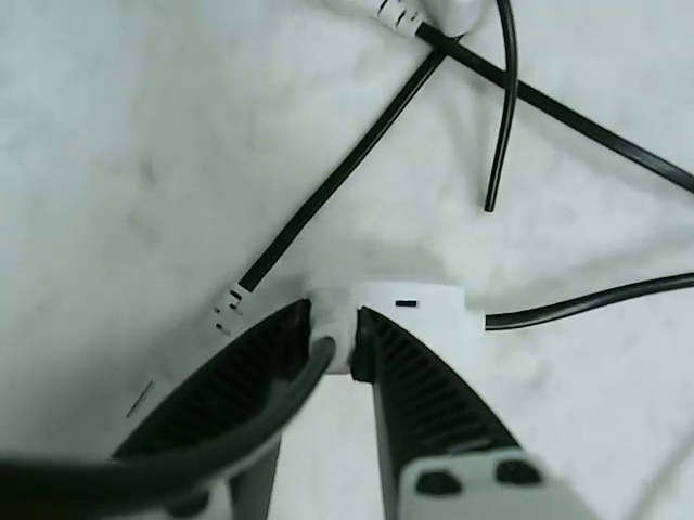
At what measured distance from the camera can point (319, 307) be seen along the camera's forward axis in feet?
0.432

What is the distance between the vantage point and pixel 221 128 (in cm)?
16.7

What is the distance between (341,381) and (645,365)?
0.101 metres

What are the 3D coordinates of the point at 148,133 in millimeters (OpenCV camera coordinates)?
(-71, -43, 166)

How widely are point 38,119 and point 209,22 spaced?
67 millimetres

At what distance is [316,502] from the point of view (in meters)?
0.157

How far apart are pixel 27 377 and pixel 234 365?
9.7 cm

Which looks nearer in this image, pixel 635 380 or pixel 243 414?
pixel 243 414

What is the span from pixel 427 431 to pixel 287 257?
3.47 inches

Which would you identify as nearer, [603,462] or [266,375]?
[266,375]

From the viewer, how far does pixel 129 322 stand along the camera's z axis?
0.161 m

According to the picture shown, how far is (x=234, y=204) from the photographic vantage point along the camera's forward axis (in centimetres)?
16.5

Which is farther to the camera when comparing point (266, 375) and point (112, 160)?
point (112, 160)

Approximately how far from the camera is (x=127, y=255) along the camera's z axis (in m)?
0.163

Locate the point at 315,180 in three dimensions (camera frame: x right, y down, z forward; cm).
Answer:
(-1.4, -2.7, 16.6)

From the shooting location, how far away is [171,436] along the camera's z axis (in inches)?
3.43

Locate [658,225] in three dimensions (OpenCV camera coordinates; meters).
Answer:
(0.102, -0.012, 0.167)

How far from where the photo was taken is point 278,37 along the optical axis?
0.170m

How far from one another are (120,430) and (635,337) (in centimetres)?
17.1

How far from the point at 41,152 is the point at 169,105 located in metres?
0.046

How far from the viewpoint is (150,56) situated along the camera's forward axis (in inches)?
6.63
